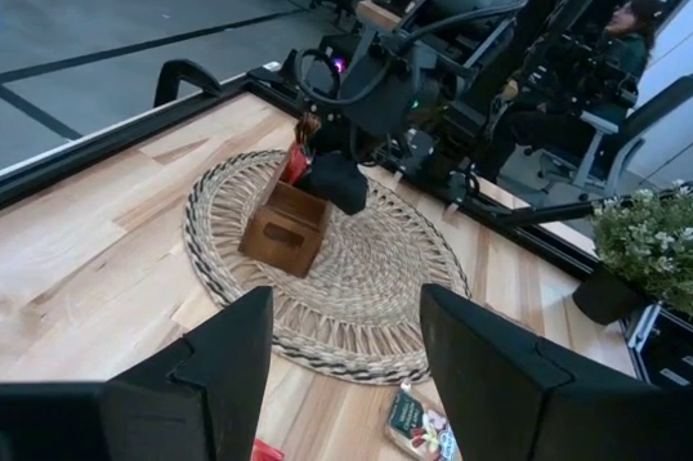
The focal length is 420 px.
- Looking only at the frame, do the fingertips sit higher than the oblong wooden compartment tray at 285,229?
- No.
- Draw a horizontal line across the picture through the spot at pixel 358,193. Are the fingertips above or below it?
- Below.
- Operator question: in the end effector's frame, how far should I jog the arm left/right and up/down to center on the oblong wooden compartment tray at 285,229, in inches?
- Left 1.5 in, down 3.5 in.
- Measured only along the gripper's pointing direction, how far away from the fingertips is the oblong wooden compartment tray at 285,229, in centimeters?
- About 31.0 cm.
